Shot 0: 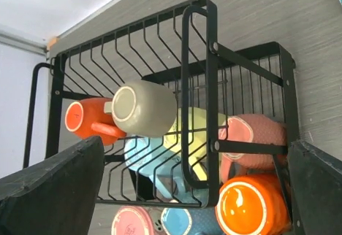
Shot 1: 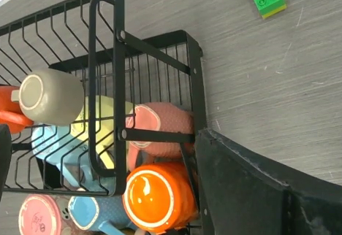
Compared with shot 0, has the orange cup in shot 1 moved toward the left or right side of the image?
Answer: left
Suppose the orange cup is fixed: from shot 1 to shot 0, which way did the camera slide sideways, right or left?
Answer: left
